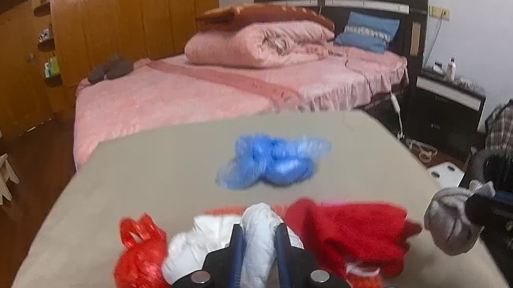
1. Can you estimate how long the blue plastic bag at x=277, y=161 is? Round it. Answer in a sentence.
Physically, the blue plastic bag at x=277, y=161 is about 12 cm in length.
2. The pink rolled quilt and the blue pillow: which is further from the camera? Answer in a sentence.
Given the pink rolled quilt and the blue pillow, the farther one from the lens is the blue pillow.
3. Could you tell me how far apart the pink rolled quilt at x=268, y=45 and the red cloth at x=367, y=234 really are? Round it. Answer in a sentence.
From the pink rolled quilt at x=268, y=45 to the red cloth at x=367, y=234 it is 108 cm.
